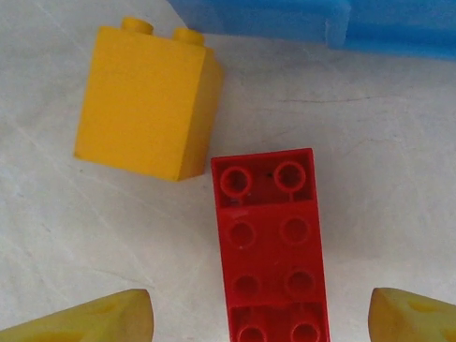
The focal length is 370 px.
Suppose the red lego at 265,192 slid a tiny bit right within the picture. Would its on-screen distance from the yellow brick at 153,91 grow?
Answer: yes
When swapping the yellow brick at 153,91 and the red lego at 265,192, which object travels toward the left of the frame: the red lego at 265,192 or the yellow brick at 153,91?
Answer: the red lego
